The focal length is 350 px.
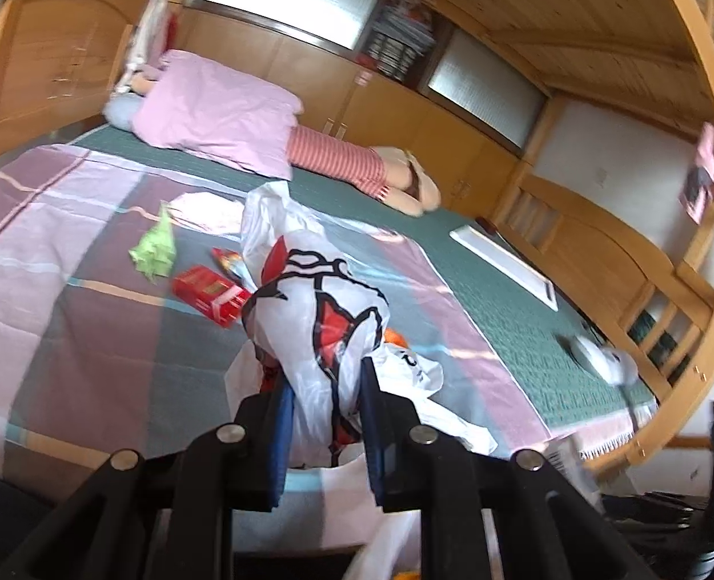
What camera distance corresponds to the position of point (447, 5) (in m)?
1.165

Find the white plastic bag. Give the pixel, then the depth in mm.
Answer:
(333, 314), 111 mm

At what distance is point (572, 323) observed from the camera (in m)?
1.135

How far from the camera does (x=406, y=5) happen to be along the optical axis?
135.6cm

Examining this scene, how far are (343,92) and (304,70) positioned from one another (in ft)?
0.663

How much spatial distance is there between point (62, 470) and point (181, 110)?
2.983ft

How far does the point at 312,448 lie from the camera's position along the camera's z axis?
10.7 cm

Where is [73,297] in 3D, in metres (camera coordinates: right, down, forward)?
(-0.298, 0.011, 0.284)

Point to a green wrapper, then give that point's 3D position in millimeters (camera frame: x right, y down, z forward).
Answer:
(156, 251), at (-231, -44, 357)

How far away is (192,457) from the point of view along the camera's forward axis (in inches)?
2.48

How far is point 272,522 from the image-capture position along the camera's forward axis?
23.3 cm

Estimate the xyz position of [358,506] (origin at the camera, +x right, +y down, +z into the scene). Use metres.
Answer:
(0.005, 0.197, 0.276)

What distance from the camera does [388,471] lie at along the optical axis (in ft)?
0.230

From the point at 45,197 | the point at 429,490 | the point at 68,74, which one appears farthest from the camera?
the point at 68,74

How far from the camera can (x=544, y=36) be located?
0.984 m

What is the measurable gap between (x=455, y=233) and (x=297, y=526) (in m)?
1.230

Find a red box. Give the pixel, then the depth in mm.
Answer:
(211,294), 381 mm

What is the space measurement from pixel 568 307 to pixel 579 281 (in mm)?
158

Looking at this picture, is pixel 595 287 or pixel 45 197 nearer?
pixel 45 197

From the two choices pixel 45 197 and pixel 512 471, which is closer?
pixel 512 471
